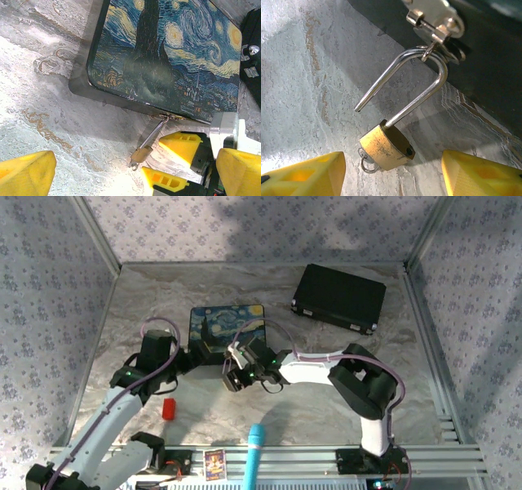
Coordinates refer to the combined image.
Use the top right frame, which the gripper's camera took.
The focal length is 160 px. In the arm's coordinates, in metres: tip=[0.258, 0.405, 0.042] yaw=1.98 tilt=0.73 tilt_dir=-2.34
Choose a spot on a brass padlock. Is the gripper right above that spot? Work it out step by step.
Brass padlock: at (385, 147)
Where the gripper would land: (394, 158)
Error right in the image ≈ -0.004 m
Error up in the image ≈ 0.007 m
Image right, in the arm's axes = (cos(yaw), sin(yaw)) = (cos(1.98), sin(1.98)) = (-0.398, 0.917)
Image up, in the arm's axes = (-sin(yaw), cos(yaw)) = (-0.917, -0.398)
Move = error right × image right + error up × image up = -0.004 × (-0.398, 0.917) + 0.007 × (-0.917, -0.398) = (-0.005, -0.006) m
Goal = tip + move = (0.258, 0.405) + (-0.005, -0.006) = (0.253, 0.399) m
Length of the move = √((-0.005)² + (-0.006)²) = 0.008 m
Lined up (within 0.02 m)? 0.008 < 0.02, so yes
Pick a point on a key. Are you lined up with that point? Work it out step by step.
Key: at (367, 163)
Where the gripper would land: (394, 158)
Error right in the image ≈ -0.029 m
Error up in the image ≈ -0.007 m
Image right, in the arm's axes = (cos(yaw), sin(yaw)) = (cos(1.98), sin(1.98)) = (-0.398, 0.917)
Image up, in the arm's axes = (-sin(yaw), cos(yaw)) = (-0.917, -0.398)
Move = error right × image right + error up × image up = -0.029 × (-0.398, 0.917) + (-0.007) × (-0.917, -0.398) = (0.018, -0.024) m
Goal = tip + move = (0.258, 0.405) + (0.018, -0.024) = (0.276, 0.381) m
Length of the move = √(0.018² + (-0.024)²) = 0.030 m
Lined up (within 0.02 m)? 0.030 ≥ 0.02, so no
